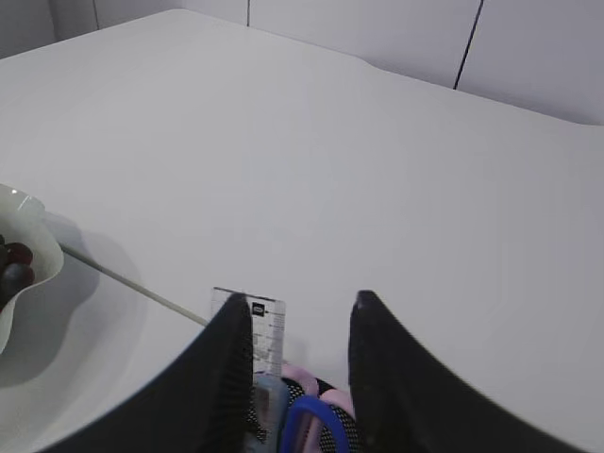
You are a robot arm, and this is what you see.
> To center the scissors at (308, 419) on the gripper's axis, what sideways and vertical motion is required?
It's 4 millimeters right and 75 millimeters down in the gripper's frame.
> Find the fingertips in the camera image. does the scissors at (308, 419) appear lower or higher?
In the camera image, the scissors at (308, 419) appears lower than the fingertips.
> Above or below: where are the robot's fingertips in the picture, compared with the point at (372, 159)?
The robot's fingertips appear below the point at (372, 159) in the picture.
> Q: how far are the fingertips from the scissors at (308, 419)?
It's 81 millimeters.
